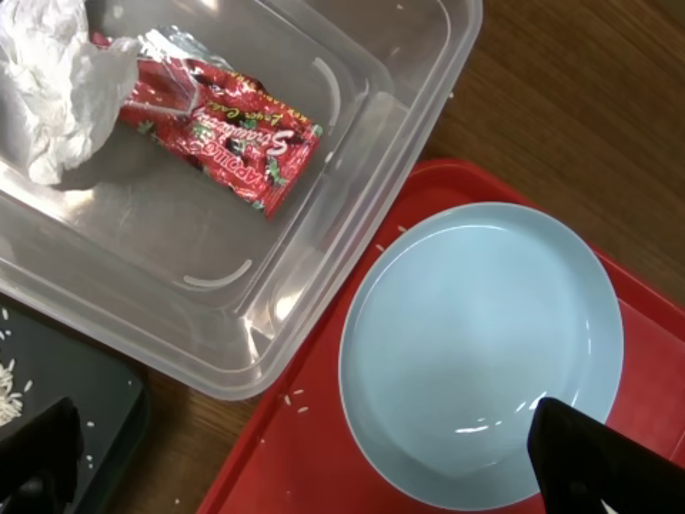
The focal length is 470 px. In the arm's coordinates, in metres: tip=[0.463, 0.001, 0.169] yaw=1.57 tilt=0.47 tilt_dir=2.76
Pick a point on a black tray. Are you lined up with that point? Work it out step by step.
Black tray: at (116, 407)
Going straight down, the gripper lands at: (269, 345)
Error right in the image: about -0.075 m
Error up in the image: about -0.054 m
Image right, in the arm's axes = (cos(yaw), sin(yaw)) = (cos(1.57), sin(1.57)) = (0.001, 1.000)
Image up, in the arm's axes = (-sin(yaw), cos(yaw)) = (-1.000, 0.001)
Move = error right * image right + error up * image up = -0.075 * (0.001, 1.000) + (-0.054) * (-1.000, 0.001) = (0.054, -0.075) m
Target = tip + move = (0.463, 0.001) + (0.054, -0.075) = (0.517, -0.074) m
Length of the move = sqrt(0.054^2 + (-0.075)^2) = 0.092 m
Lined up (within 0.02 m)? 0.092 >= 0.02, so no
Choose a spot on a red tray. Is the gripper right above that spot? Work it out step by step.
Red tray: at (681, 373)
Going straight down, the gripper lands at: (269, 345)
Error right in the image: about 0.302 m
Error up in the image: about -0.050 m
Image right, in the arm's axes = (cos(yaw), sin(yaw)) = (cos(1.57), sin(1.57)) = (0.001, 1.000)
Image up, in the arm's axes = (-sin(yaw), cos(yaw)) = (-1.000, 0.001)
Move = error right * image right + error up * image up = 0.302 * (0.001, 1.000) + (-0.050) * (-1.000, 0.001) = (0.050, 0.302) m
Target = tip + move = (0.463, 0.001) + (0.050, 0.302) = (0.513, 0.303) m
Length of the move = sqrt(0.050^2 + 0.302^2) = 0.306 m
Lined up (within 0.02 m)? 0.306 >= 0.02, so no
